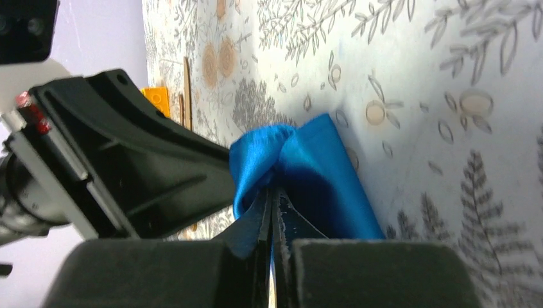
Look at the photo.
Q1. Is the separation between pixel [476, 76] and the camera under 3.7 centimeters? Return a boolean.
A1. False

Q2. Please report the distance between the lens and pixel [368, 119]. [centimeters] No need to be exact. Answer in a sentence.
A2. The distance from the camera to pixel [368, 119] is 11 centimeters.

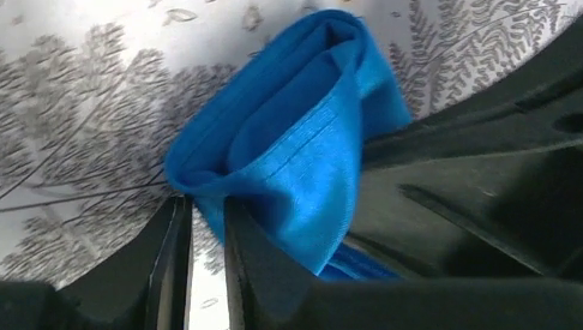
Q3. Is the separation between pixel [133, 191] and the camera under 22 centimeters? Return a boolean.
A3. True

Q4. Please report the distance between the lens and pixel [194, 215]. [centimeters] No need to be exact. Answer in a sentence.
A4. The distance from the camera to pixel [194, 215] is 16 centimeters.

